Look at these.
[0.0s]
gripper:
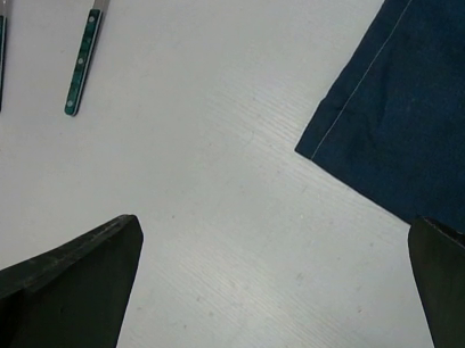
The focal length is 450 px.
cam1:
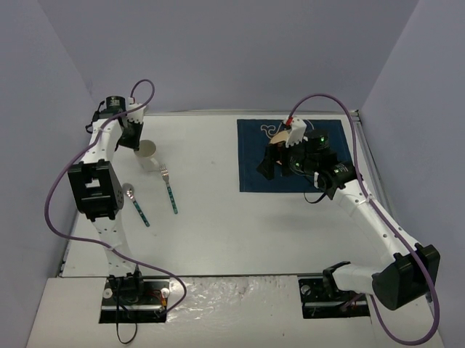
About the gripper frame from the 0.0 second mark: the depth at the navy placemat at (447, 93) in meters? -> 0.340
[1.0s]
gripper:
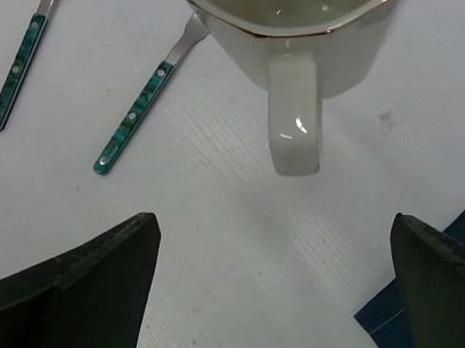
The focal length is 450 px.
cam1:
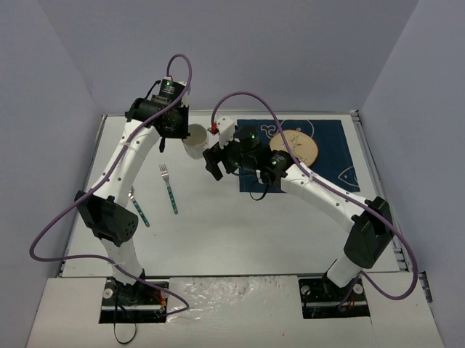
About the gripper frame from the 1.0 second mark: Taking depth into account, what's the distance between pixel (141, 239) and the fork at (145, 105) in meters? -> 0.276
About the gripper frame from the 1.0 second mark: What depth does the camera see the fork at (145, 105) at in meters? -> 0.398
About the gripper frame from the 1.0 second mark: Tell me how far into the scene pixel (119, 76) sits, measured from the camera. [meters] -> 0.416
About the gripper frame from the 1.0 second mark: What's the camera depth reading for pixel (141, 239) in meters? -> 0.138
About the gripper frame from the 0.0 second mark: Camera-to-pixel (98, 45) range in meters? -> 0.480
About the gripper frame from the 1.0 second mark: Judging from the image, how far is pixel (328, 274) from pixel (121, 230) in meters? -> 0.265
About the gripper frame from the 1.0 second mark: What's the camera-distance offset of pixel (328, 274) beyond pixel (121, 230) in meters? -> 0.233
